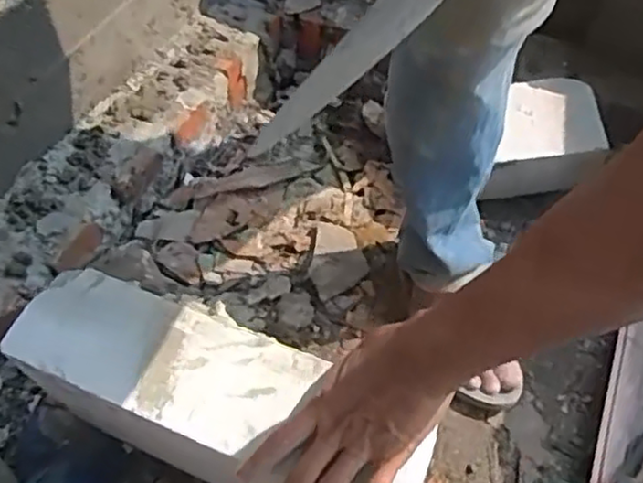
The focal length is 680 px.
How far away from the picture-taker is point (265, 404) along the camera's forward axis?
533 millimetres

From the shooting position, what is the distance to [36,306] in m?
0.589

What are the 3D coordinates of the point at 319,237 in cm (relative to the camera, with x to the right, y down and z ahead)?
(-0.4, -0.5, 89.6)

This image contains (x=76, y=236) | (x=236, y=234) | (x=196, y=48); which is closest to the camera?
(x=76, y=236)

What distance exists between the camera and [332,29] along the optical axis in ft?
3.452

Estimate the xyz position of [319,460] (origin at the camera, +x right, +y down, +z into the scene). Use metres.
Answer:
(-0.002, 0.160, 0.494)

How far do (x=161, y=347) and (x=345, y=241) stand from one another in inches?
14.94

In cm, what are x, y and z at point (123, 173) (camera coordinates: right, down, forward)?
(-25.2, -8.6, 86.5)

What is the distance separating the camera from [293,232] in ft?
3.006

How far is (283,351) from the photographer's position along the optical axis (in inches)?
21.98

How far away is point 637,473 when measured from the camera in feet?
2.317

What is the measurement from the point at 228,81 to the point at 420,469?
66.1cm

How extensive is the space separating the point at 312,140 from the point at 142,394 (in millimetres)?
579

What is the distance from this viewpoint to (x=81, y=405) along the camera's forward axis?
1.987 feet

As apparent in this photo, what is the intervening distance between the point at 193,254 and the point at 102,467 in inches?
11.67

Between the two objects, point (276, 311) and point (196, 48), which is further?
point (196, 48)

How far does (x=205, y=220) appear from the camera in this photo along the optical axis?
912mm

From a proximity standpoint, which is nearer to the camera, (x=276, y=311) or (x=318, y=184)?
(x=276, y=311)

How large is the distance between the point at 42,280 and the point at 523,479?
22.76 inches

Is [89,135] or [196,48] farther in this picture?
[196,48]

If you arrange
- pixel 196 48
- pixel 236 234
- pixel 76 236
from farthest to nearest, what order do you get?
pixel 196 48
pixel 236 234
pixel 76 236

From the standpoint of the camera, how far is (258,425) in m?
0.527

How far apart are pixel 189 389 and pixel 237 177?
465mm
